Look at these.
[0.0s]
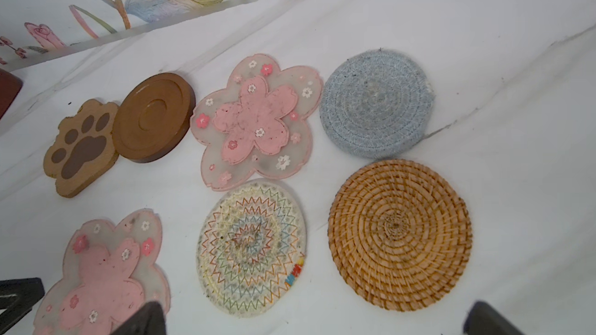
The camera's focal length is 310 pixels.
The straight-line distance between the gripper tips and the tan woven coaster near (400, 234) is 6.2 inches.
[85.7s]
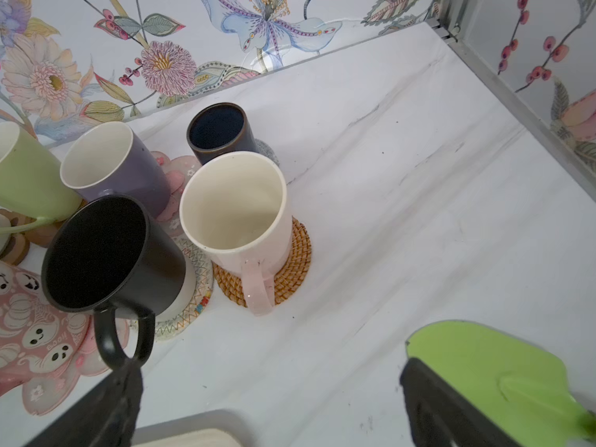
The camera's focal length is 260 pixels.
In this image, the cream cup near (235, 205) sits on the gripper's left.
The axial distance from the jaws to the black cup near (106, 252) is 5.9 inches.
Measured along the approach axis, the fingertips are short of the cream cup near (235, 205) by 6.6 inches.
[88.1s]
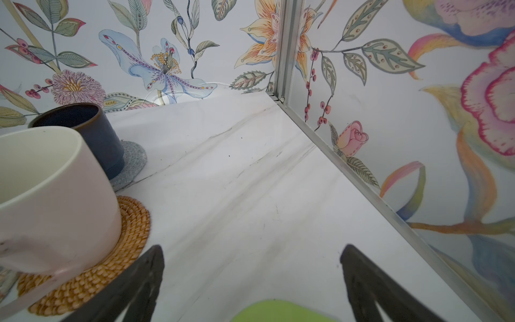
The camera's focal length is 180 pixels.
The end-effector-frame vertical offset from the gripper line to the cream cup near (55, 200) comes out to 0.5 inches up.
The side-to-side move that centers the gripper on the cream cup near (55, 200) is 4.6 inches to the left.
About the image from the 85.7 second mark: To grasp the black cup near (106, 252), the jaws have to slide left.
